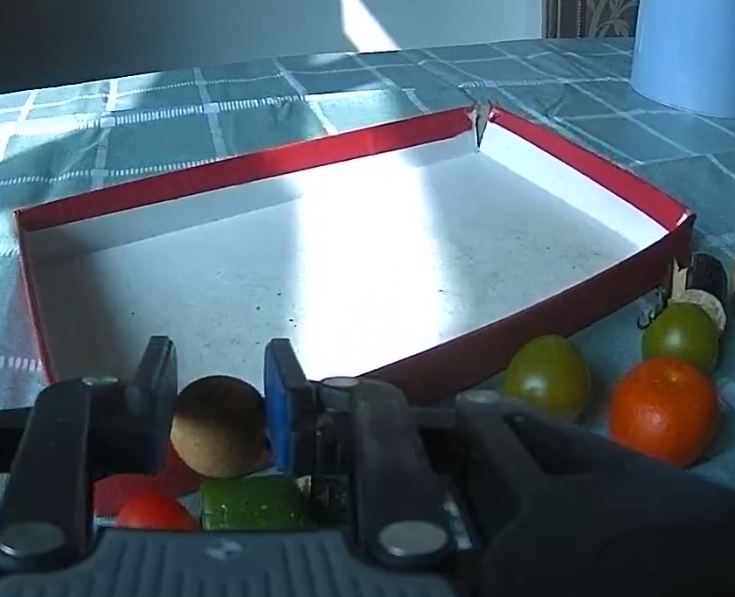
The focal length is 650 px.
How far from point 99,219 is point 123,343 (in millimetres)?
95

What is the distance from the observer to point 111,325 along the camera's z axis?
285mm

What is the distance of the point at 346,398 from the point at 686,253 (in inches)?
11.27

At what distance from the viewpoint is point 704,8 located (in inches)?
20.74

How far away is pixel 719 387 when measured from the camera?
0.26 meters

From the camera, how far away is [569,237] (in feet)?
1.21

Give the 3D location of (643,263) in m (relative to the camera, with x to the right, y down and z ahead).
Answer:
(0.136, -0.012, 0.298)

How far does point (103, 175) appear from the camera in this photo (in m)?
0.43

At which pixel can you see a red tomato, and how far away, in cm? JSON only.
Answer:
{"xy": [153, 512], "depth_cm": 18.0}

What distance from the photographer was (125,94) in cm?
59.6

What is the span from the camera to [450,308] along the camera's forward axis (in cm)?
31.1

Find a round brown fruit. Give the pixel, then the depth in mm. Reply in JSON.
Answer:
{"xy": [217, 424], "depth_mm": 149}

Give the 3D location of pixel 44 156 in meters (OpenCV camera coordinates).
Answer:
(-0.249, -0.107, 0.451)

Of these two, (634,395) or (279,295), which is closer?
(634,395)

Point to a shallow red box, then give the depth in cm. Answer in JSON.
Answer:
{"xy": [329, 163], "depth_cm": 40.0}

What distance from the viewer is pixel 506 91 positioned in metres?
0.59

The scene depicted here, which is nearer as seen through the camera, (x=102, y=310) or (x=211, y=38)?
(x=102, y=310)

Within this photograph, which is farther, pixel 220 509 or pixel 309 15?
pixel 309 15

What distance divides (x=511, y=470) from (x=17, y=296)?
0.29 meters
